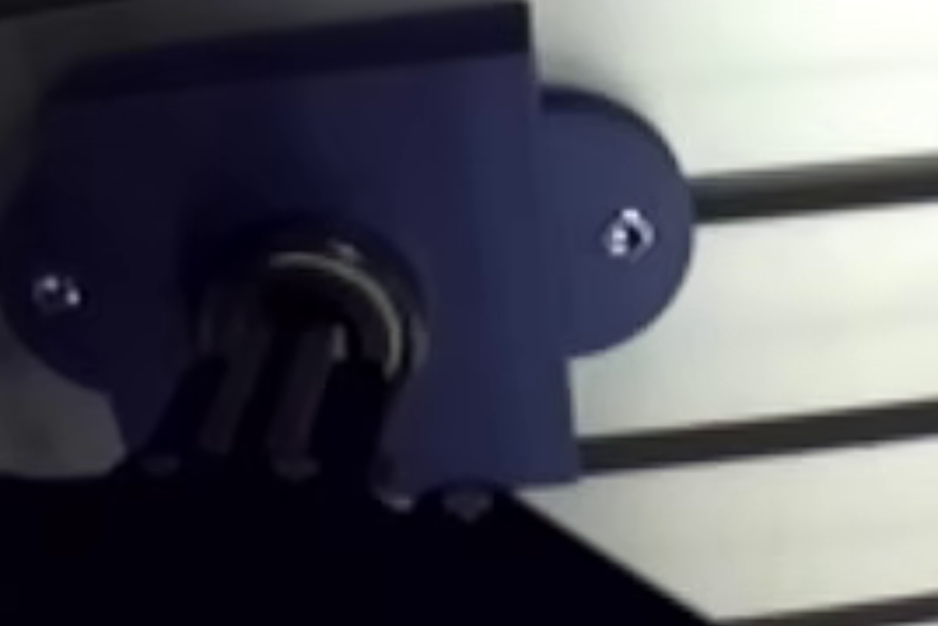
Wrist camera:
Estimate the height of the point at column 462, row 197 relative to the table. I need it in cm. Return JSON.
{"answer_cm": 2.5}

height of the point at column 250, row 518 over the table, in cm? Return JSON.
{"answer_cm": 10.4}

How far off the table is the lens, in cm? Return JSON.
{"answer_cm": 20.1}

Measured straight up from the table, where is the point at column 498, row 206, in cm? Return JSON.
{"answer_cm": 2.5}

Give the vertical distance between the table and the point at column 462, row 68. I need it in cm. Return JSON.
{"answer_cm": 2.4}

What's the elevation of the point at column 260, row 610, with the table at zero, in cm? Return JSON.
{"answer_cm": 11.9}

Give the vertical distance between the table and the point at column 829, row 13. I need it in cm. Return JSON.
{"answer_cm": 0.0}

